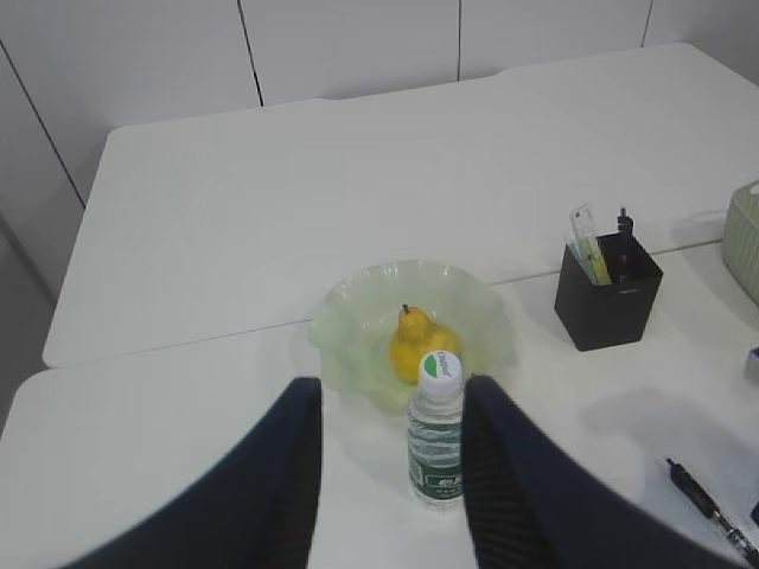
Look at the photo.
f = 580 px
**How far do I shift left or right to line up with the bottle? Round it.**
Right by 0.04 metres.

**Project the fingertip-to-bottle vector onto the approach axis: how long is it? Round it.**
0.27 metres.

